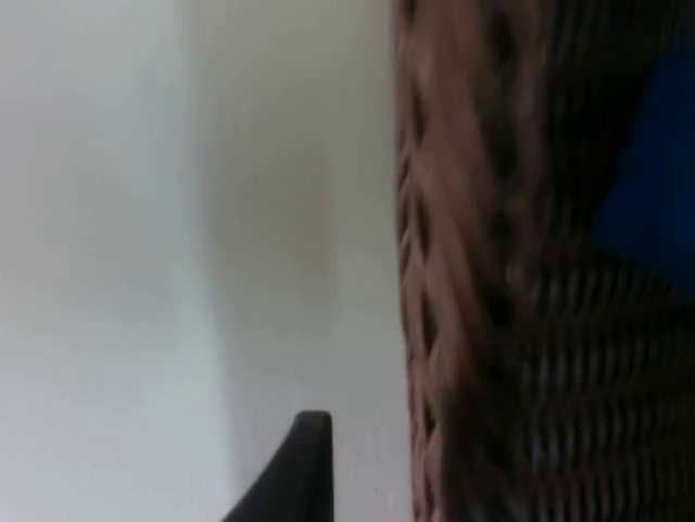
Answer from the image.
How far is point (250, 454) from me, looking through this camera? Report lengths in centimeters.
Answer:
~18.2 centimeters
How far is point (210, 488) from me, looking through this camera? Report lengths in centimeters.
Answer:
~17.9 centimeters
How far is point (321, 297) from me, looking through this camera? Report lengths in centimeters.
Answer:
~18.2 centimeters
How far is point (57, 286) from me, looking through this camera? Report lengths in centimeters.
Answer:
~15.6 centimeters
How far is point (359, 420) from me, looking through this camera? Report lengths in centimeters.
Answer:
~19.3 centimeters
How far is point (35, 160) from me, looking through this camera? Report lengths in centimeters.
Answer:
~15.0 centimeters
